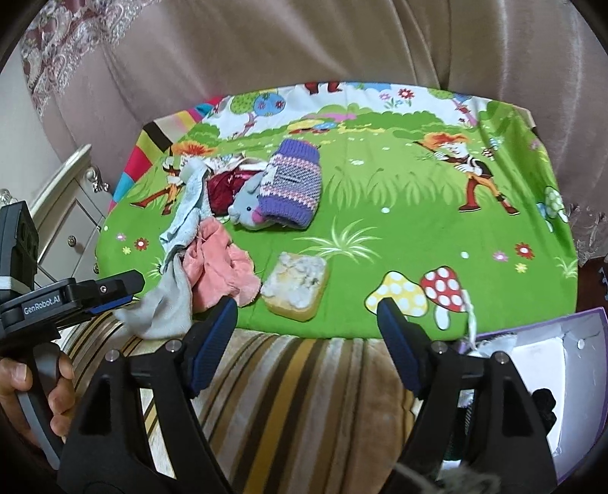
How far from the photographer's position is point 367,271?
24.7 cm

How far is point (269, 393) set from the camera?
5.13 inches

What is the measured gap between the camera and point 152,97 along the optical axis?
0.500 m

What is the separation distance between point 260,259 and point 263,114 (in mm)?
521

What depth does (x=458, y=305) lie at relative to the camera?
0.653 feet

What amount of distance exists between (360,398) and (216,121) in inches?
29.35

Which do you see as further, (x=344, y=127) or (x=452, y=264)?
(x=344, y=127)

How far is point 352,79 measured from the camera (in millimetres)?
541

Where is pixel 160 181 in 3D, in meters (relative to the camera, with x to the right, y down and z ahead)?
(-0.334, -0.126, 0.451)

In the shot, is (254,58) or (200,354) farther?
(254,58)

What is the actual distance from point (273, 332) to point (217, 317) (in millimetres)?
140

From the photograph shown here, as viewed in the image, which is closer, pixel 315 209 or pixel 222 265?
pixel 222 265

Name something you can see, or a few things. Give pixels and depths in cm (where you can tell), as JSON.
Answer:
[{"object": "yellow sponge", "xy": [298, 283], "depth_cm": 22.1}, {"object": "pink cloth", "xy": [218, 266], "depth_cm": 23.3}, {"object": "purple knit", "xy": [294, 184], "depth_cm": 29.8}, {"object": "purple box", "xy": [585, 384]}, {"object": "grey plush", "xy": [247, 207], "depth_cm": 30.3}]

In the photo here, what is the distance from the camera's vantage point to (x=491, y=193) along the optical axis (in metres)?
0.285

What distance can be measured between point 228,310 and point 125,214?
0.429 m

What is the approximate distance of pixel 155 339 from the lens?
6.56 inches

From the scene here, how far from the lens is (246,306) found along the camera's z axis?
0.244 metres

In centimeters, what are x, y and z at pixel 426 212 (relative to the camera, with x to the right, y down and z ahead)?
(16.1, -3.2, 28.5)
